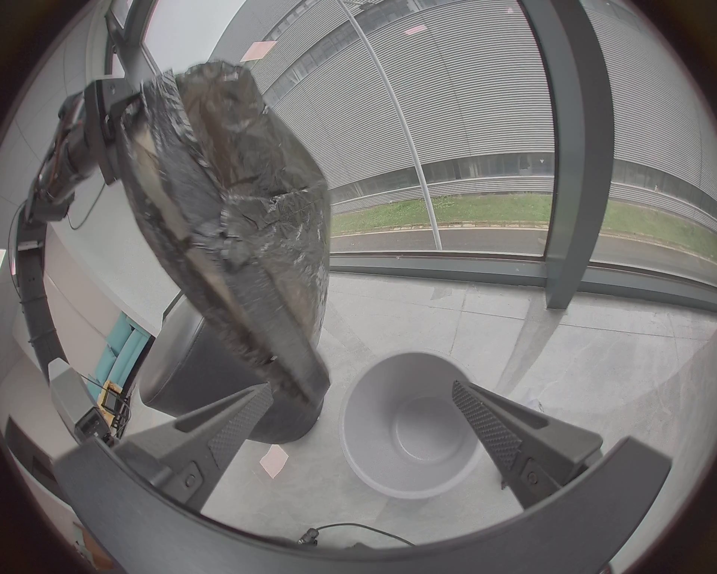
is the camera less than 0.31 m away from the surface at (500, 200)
Nope
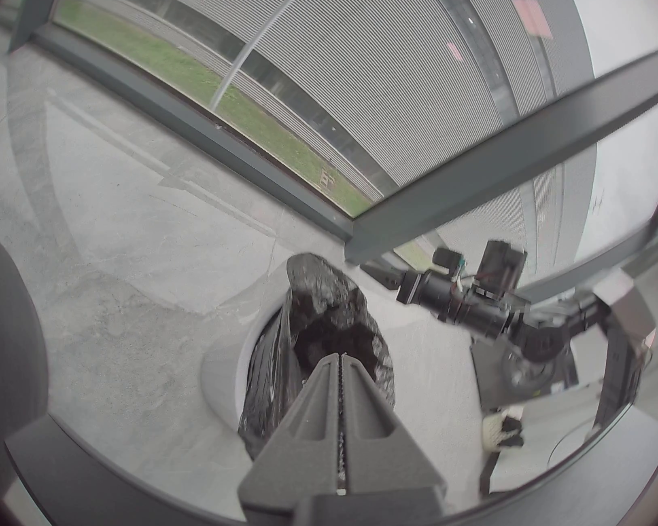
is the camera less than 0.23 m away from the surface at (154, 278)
Nope
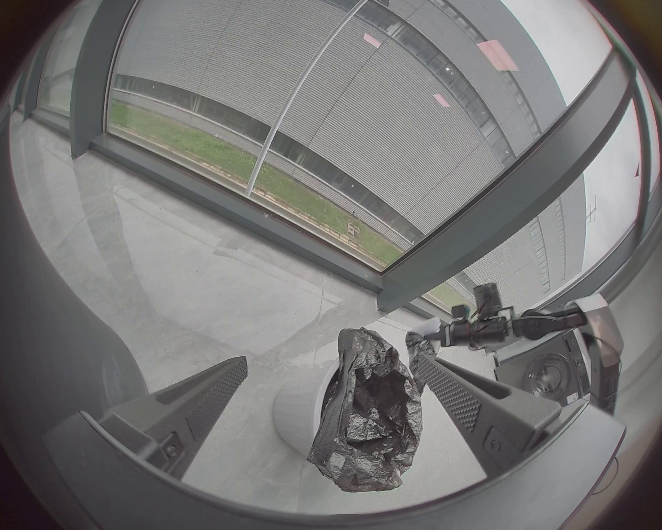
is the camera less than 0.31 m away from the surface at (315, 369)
Nope
